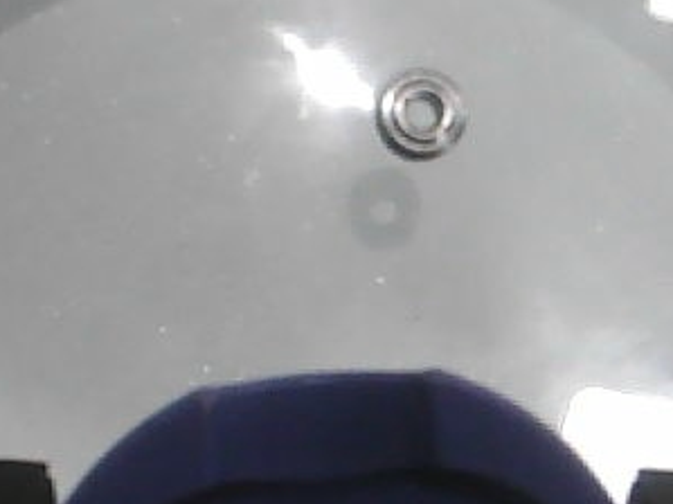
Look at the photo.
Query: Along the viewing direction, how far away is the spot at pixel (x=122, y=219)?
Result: 155mm
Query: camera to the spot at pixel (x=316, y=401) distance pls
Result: 101mm
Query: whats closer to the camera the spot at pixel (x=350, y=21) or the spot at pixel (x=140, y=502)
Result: the spot at pixel (x=140, y=502)
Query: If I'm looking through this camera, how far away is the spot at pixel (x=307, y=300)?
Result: 159mm
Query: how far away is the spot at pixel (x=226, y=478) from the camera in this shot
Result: 97mm
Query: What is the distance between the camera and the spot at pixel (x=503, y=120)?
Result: 156mm
